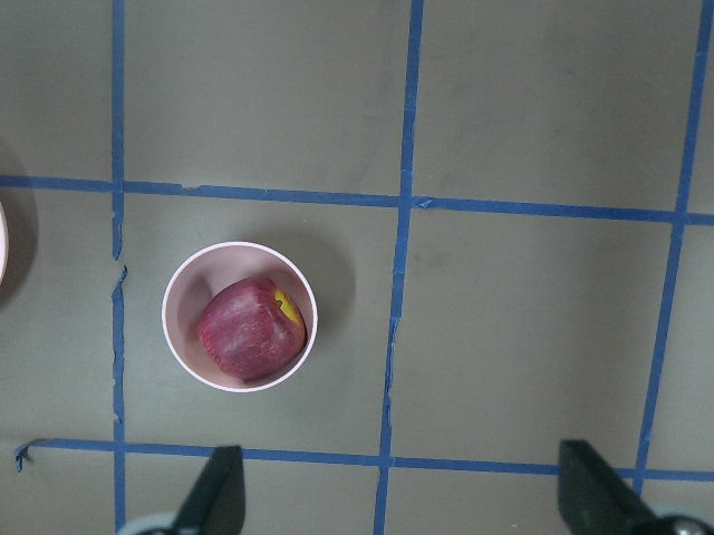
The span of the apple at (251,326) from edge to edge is 7 centimetres.
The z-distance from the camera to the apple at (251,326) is 38 centimetres.
